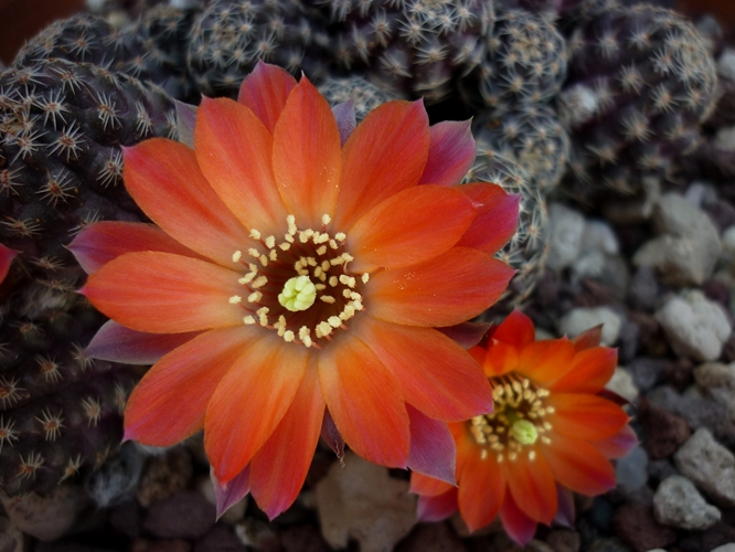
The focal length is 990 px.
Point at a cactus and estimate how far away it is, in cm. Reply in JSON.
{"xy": [528, 223], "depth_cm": 11.5}
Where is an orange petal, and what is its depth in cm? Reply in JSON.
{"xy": [164, 293], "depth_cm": 9.5}
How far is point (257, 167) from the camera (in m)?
0.098
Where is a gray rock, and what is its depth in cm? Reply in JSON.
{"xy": [681, 243], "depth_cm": 13.9}
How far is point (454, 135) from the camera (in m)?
0.099
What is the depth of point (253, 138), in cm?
9.6
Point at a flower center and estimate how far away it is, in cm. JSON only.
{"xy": [300, 284], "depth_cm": 10.2}
